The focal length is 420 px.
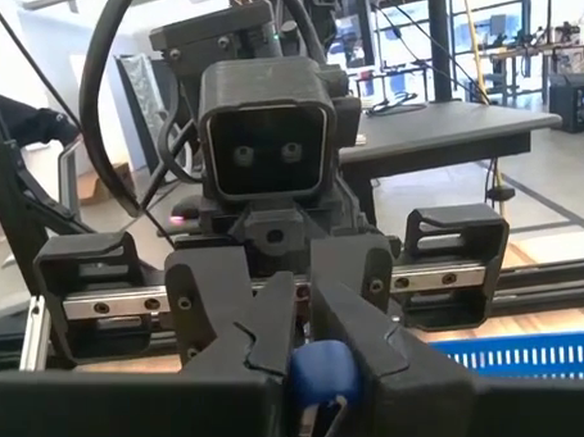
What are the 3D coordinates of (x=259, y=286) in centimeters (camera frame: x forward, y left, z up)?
(16.3, 1.3, -2.7)

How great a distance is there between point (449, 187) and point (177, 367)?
3.352 meters

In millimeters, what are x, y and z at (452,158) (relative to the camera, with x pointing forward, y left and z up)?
(781, -293, 111)

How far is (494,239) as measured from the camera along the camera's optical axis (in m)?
0.170

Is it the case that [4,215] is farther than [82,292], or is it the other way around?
[4,215]

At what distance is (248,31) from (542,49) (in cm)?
491.2

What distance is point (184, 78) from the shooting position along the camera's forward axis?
0.206 meters

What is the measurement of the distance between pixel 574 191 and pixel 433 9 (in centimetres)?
247.5

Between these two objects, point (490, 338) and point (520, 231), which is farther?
point (520, 231)

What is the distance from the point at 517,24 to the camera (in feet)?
14.171

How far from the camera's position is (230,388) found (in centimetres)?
3.5

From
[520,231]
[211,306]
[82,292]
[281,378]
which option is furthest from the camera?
[520,231]

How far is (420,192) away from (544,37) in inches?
87.24

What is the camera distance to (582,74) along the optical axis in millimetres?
4073

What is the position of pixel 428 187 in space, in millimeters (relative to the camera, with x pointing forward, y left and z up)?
(3598, -1144, 261)

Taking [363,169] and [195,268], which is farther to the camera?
[363,169]

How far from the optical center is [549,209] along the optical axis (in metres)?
2.791

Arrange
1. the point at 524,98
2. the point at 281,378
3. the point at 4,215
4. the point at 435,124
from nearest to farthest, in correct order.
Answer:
the point at 281,378 < the point at 4,215 < the point at 435,124 < the point at 524,98

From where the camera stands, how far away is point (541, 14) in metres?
4.231

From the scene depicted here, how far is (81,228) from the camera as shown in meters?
0.483

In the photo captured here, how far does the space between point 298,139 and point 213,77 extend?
39mm

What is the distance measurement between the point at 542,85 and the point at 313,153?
5.157 meters

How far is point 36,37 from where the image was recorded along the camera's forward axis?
3.824 metres
